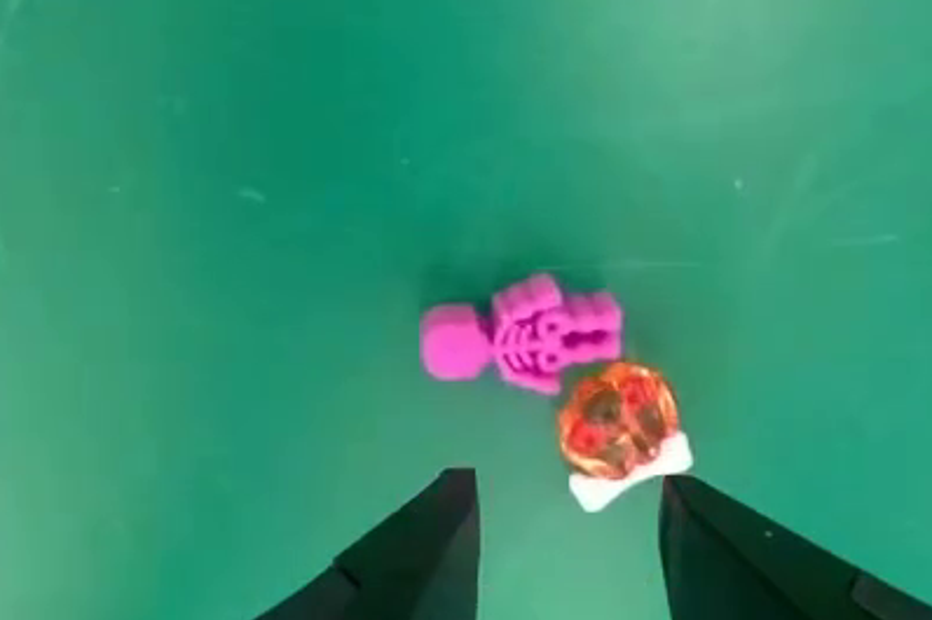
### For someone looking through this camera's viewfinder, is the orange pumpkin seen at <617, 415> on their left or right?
right

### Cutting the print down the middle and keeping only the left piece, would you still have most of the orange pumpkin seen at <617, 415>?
no

